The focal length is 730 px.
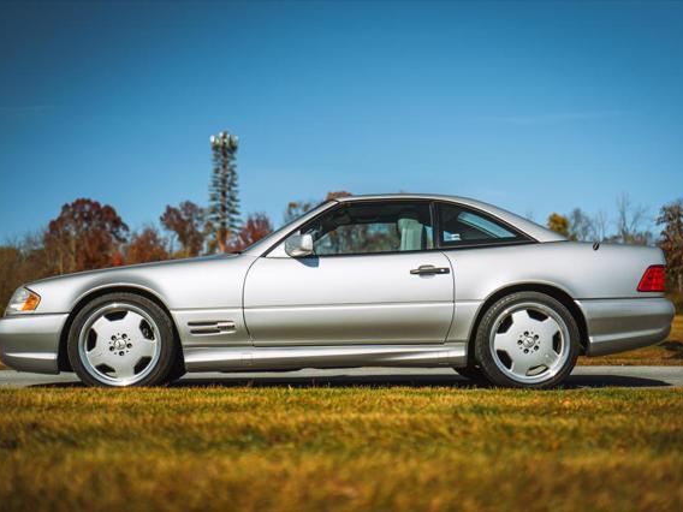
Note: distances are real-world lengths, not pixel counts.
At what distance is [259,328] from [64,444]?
2506 mm

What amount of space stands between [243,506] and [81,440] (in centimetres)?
126

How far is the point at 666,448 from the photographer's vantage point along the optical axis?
299 centimetres

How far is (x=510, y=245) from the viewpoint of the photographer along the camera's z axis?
579 centimetres

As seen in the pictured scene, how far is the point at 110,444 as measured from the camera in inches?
120

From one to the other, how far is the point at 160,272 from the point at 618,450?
3.76 m

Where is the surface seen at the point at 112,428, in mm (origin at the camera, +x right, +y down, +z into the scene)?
(-1072, 808, 3422)

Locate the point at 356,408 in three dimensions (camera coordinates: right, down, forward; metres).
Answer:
(0.08, 0.85, 4.09)

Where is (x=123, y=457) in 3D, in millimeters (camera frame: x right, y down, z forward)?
(-824, 760, 2759)

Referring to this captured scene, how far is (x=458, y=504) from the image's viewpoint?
221 cm

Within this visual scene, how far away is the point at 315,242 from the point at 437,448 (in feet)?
10.4

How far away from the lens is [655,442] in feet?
10.2

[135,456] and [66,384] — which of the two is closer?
[135,456]

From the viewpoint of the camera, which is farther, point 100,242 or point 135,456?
point 100,242

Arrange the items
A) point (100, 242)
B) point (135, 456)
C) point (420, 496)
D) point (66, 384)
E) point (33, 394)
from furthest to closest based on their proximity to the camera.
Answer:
point (100, 242) > point (66, 384) > point (33, 394) > point (135, 456) > point (420, 496)

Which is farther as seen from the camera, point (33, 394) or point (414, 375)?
point (414, 375)

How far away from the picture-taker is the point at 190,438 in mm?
3163

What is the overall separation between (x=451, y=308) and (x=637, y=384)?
2228 millimetres

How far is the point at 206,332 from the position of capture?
555cm

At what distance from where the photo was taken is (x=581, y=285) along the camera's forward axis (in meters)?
5.65

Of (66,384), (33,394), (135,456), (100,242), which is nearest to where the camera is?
(135,456)

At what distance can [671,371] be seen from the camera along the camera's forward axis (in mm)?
7994

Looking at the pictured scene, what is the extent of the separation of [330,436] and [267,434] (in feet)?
0.93
